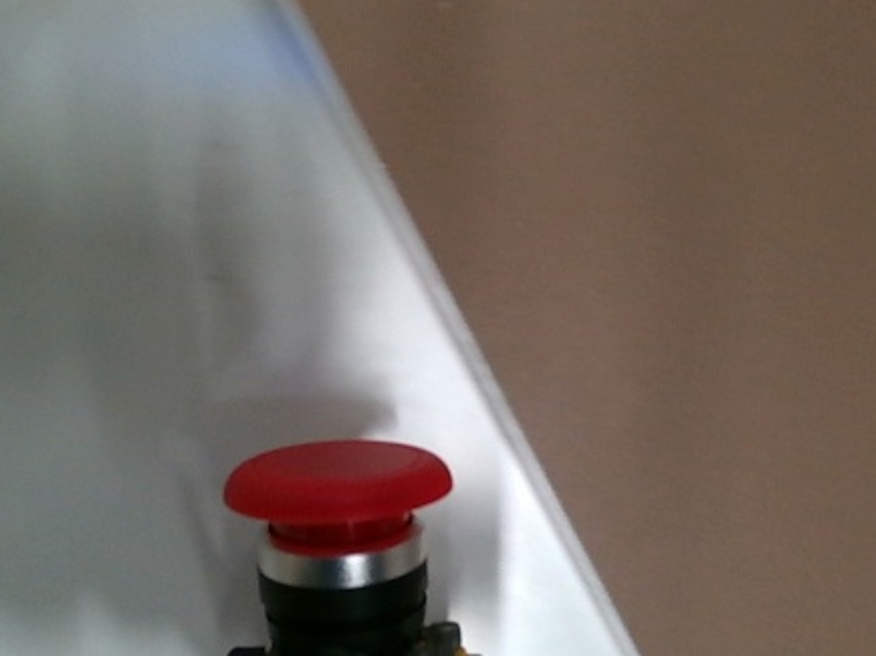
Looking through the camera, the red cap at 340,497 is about 0.13 m away.
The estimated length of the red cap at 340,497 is 0.04 m.
